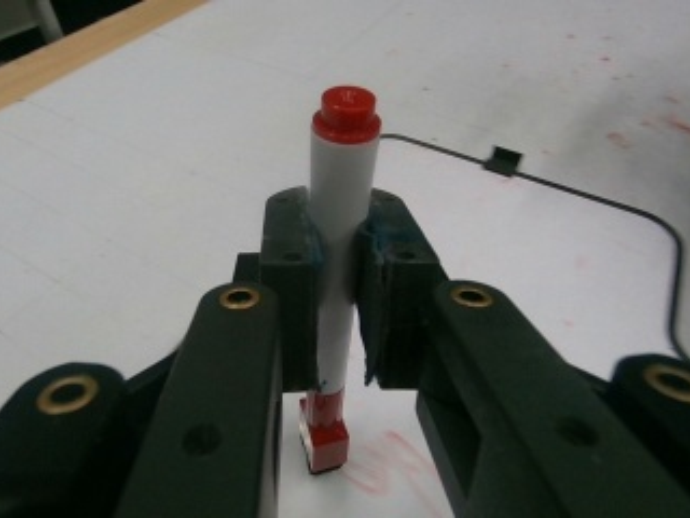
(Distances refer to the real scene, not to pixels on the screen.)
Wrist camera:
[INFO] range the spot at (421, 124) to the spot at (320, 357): 21.2 cm
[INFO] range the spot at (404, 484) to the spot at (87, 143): 24.9 cm
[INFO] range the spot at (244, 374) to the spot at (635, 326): 18.2 cm
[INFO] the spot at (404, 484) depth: 14.7 cm
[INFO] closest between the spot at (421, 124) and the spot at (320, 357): the spot at (320, 357)
